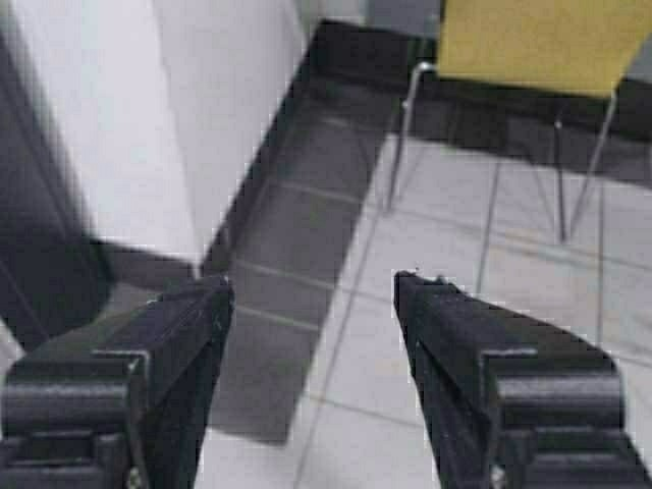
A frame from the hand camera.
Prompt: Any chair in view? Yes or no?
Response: yes

